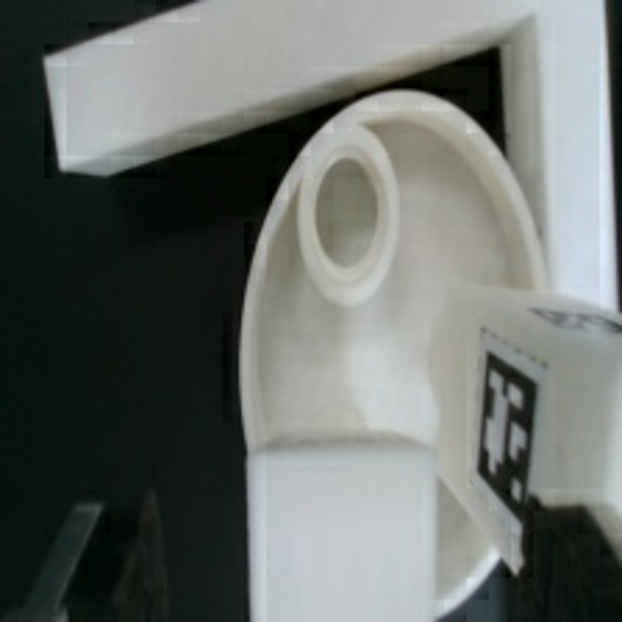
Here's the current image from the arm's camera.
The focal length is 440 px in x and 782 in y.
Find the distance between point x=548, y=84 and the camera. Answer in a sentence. From the lens, point x=548, y=84 is about 13.6 cm away.
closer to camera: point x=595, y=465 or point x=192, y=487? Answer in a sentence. Checking point x=595, y=465 against point x=192, y=487, the one with less depth is point x=595, y=465.
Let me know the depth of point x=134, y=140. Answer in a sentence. Point x=134, y=140 has a depth from the camera of 14.1 cm.
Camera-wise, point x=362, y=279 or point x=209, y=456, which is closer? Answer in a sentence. Of point x=362, y=279 and point x=209, y=456, the lower depth value goes to point x=362, y=279.
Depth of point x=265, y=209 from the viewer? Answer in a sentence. In this image, the depth of point x=265, y=209 is roughly 17.1 cm.
